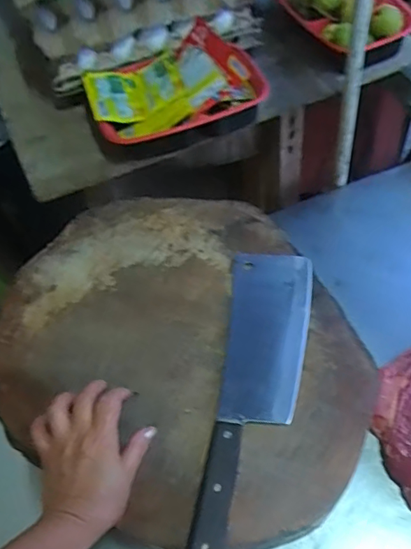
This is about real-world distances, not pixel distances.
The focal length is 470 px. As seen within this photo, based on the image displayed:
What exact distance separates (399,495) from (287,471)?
16.3 centimetres

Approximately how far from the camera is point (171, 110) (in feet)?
2.184

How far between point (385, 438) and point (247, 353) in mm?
197

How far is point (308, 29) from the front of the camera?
0.734 metres

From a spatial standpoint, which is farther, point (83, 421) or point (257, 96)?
point (257, 96)

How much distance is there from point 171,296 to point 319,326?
183mm

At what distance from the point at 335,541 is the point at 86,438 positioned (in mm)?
296

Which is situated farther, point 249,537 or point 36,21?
point 36,21

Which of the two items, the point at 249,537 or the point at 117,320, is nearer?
the point at 249,537

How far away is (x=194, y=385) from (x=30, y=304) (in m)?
0.230

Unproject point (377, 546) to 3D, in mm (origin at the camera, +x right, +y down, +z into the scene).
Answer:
(194, 307, 466)

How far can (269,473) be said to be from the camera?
449mm

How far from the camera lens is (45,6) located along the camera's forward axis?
66.3cm

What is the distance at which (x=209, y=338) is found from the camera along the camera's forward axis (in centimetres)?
55.0

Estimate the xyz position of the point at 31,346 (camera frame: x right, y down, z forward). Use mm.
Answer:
(-194, 88, 570)

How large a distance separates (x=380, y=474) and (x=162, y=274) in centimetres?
36.3

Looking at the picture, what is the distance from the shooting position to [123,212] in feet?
2.219

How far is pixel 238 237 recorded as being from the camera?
62.9 cm

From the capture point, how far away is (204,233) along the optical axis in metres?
0.638

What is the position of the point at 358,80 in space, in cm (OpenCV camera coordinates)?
(21.0, -25.2, 67.0)

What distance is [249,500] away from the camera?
432 mm

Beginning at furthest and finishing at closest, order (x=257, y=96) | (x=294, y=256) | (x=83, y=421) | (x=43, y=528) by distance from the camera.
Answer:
(x=257, y=96)
(x=294, y=256)
(x=83, y=421)
(x=43, y=528)

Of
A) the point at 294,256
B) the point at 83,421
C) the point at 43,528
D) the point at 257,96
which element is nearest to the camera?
the point at 43,528
